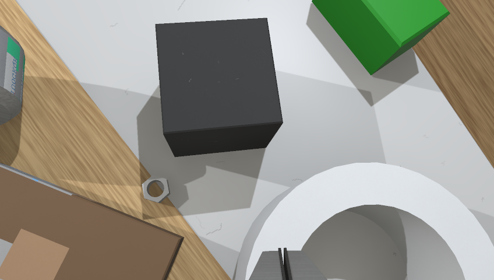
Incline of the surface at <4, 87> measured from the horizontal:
84 degrees
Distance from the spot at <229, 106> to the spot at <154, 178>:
6.3 cm
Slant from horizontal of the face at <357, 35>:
90 degrees
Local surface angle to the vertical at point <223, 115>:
90 degrees
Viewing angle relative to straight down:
15 degrees
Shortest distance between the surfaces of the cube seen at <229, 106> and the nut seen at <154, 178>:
1.3 cm
